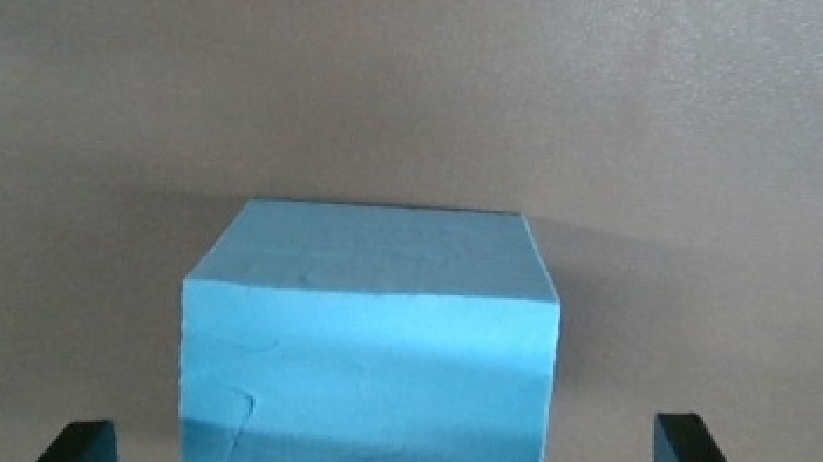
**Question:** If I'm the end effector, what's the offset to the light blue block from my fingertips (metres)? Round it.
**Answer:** 0.00m to the left, 0.02m up and 0.01m back

